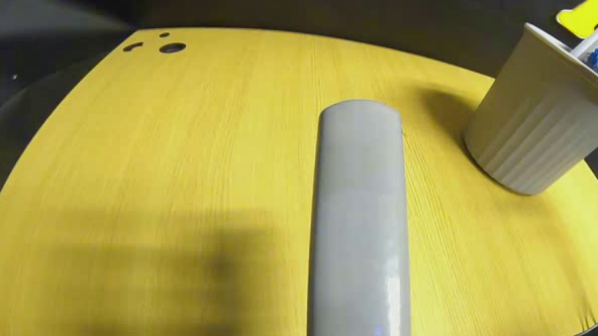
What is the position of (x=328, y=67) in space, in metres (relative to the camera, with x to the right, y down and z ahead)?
(0.046, -0.212, 0.568)

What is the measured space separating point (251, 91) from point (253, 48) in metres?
0.175

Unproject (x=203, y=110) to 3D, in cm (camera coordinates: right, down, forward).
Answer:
(-13.4, -9.4, 43.4)

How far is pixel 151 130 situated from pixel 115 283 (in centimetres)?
22.7

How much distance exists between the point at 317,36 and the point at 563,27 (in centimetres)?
56.6

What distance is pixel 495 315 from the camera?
0.846 feet

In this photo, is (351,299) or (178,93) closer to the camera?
(351,299)

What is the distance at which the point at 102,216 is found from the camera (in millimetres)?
297

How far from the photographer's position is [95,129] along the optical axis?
391 millimetres

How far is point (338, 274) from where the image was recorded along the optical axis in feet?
0.339

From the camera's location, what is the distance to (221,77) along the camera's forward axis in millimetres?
503

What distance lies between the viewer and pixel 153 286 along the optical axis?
0.823ft

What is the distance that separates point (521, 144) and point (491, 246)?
161mm

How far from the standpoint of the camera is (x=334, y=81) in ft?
1.744

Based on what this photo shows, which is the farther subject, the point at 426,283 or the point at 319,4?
the point at 319,4

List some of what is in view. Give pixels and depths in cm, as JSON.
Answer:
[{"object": "broom", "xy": [360, 258], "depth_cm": 10.5}, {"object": "worktop", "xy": [172, 210], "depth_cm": 31.3}]

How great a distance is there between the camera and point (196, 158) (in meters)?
0.366

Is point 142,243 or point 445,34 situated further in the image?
point 445,34
